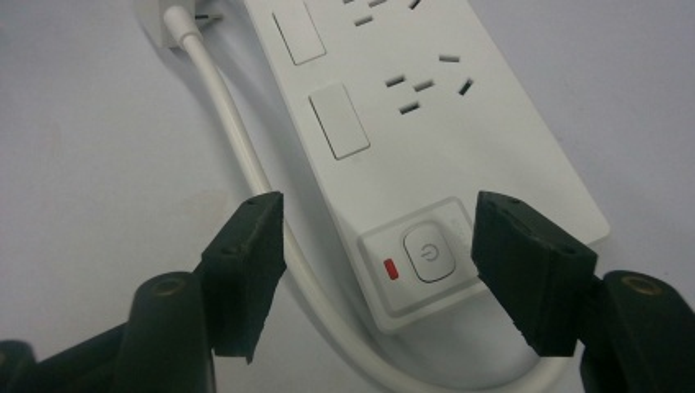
What gripper opening do I need for the power button @ (425, 244)? Roughly is fine.
Answer: Approx. 13 mm.
Can you estimate how long the power button @ (425, 244) is? Roughly is fine.
Answer: Approx. 18 mm.
